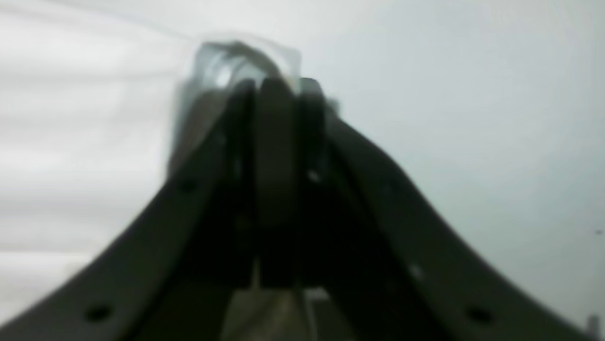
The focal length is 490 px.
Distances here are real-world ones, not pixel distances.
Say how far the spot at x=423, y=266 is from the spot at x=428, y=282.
0.3 centimetres
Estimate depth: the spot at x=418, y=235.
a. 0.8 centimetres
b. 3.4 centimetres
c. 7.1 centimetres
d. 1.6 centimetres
c
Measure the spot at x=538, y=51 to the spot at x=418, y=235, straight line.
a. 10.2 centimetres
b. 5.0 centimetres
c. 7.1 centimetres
a
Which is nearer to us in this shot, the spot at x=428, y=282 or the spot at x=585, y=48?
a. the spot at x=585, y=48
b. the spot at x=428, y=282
b
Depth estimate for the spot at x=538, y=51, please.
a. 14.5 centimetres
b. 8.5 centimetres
a
